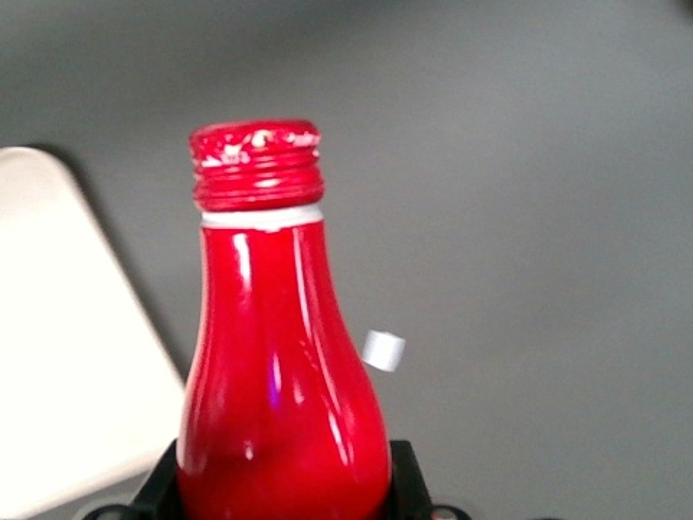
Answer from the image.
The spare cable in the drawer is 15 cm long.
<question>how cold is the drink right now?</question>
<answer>can't tell from a photo</answer>
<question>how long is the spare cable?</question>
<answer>15 cm</answer>
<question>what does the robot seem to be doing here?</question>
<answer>gripping or picking up a bottle</answer>
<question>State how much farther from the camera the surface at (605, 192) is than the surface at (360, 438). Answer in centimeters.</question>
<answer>30.9 cm</answer>
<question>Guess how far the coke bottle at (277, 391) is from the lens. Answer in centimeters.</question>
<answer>11.6 cm</answer>
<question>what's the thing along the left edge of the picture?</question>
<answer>a flat white object with rounded corners</answer>
